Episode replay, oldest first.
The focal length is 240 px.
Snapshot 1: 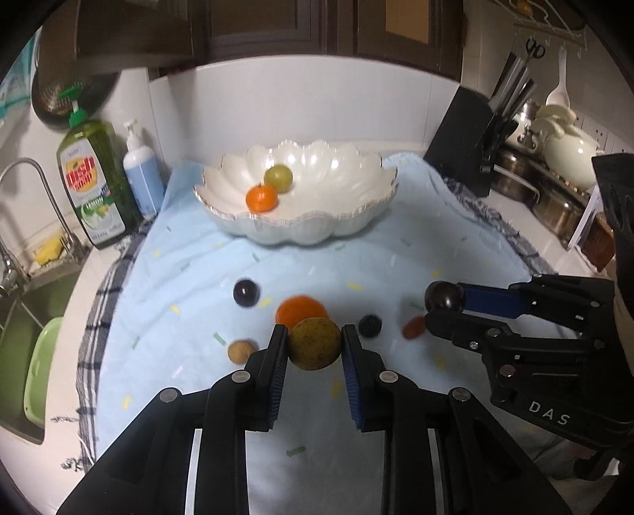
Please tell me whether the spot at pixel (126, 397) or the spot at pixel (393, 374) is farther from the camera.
the spot at pixel (126, 397)
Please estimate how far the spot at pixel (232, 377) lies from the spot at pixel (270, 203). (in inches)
approx. 11.4 inches
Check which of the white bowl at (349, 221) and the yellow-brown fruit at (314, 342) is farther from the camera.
the white bowl
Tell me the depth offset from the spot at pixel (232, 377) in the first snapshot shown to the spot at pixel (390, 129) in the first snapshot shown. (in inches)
approx. 15.4 inches
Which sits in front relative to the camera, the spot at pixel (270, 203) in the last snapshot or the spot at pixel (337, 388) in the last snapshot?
the spot at pixel (337, 388) in the last snapshot
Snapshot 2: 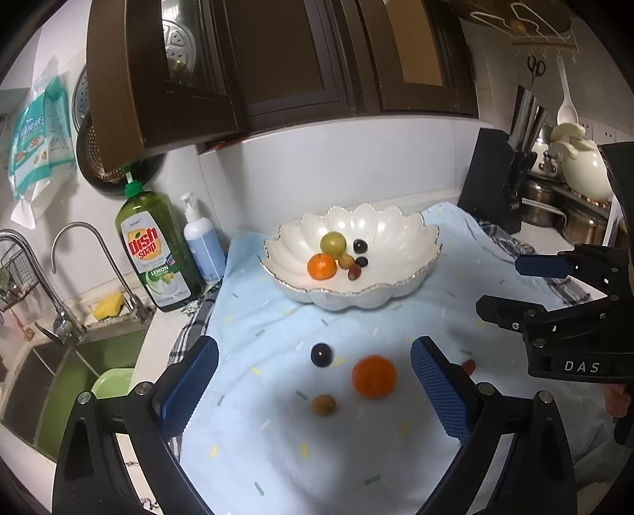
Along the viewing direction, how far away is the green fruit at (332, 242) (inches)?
approx. 16.5 inches
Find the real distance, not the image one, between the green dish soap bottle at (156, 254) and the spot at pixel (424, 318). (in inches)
approx. 16.8 inches
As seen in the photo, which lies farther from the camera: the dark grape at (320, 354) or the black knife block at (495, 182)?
the black knife block
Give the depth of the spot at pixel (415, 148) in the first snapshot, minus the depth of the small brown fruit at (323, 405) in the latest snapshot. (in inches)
11.7 inches
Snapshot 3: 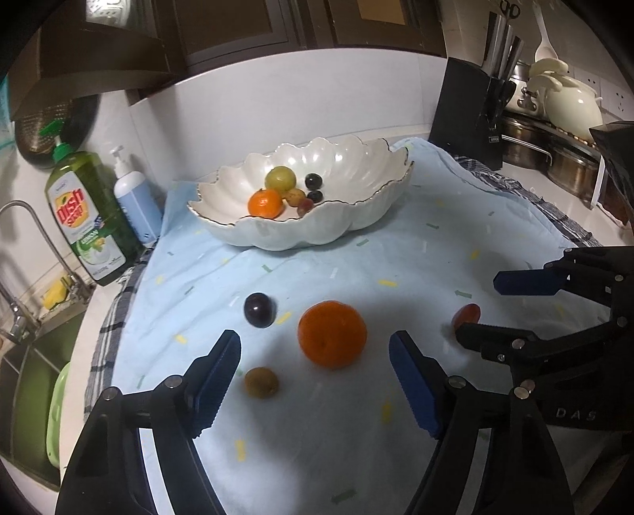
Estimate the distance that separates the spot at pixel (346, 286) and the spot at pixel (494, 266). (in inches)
approx. 5.9 inches
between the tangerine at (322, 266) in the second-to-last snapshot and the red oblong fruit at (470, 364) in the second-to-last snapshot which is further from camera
the tangerine
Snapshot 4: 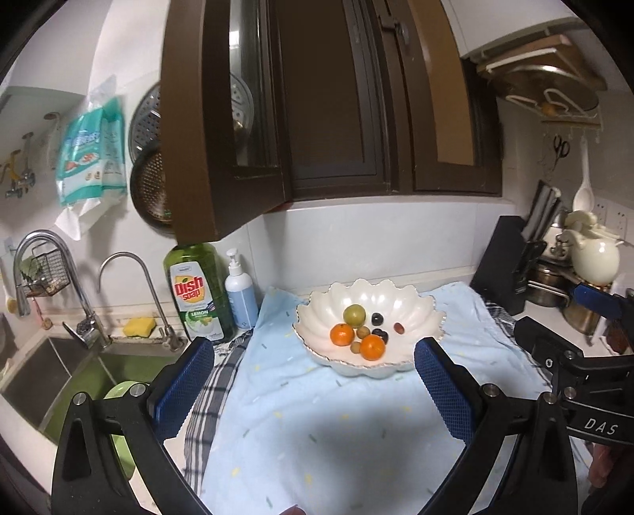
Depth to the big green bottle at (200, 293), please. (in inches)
approx. 17.0 inches
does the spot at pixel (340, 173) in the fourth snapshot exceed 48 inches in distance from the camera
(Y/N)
N
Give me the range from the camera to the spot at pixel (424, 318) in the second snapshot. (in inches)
approx. 11.5 inches
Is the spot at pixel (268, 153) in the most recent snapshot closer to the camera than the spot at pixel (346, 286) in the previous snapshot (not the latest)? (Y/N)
N
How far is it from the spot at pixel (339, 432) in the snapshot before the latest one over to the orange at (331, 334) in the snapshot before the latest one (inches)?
approx. 2.4 inches
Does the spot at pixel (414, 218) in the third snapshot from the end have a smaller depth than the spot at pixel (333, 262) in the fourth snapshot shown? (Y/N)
Y
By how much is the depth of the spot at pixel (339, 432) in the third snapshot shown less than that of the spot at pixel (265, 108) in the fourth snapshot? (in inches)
10.5 inches
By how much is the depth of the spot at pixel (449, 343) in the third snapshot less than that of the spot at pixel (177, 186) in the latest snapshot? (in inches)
2.3 inches
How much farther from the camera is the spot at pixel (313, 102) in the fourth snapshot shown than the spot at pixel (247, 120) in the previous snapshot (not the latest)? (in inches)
7.5 inches
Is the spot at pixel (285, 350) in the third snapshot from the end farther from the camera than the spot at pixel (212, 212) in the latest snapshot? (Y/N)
Y
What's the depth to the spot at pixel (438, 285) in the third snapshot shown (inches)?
approx. 7.5 inches
